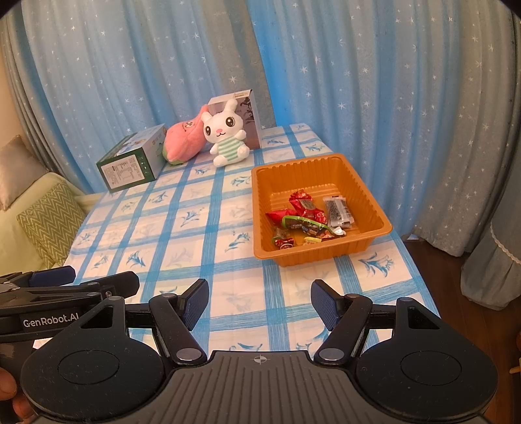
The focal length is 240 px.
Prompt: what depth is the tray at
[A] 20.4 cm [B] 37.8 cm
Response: [B]

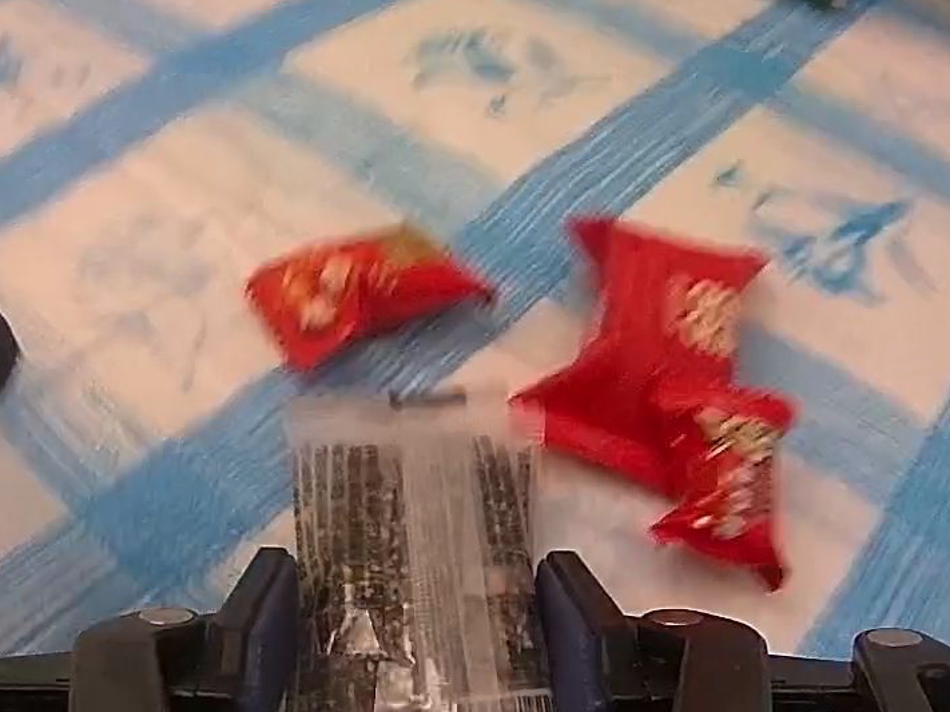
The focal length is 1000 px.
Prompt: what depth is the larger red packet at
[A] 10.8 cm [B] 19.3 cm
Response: [B]

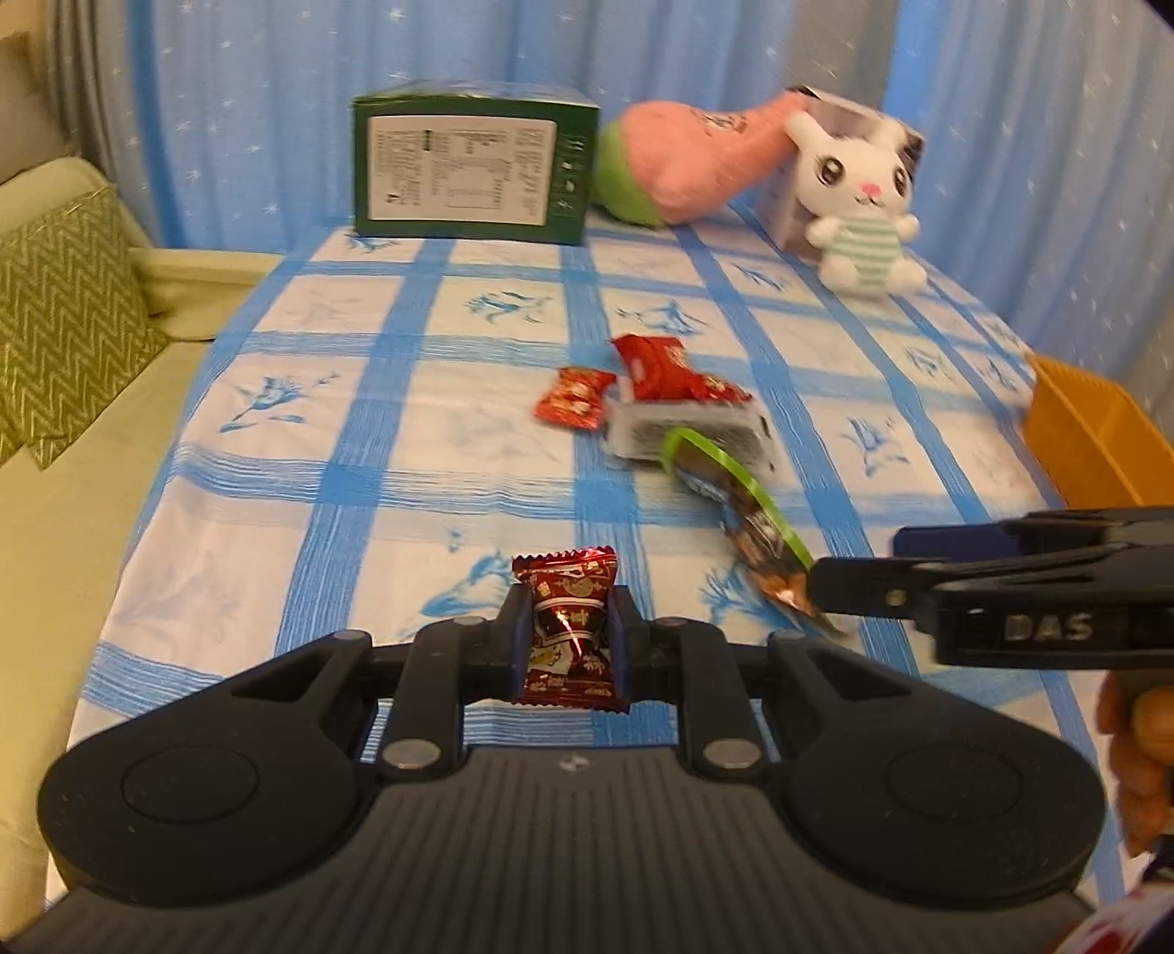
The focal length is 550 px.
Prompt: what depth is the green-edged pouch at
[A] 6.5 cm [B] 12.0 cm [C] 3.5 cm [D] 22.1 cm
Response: [D]

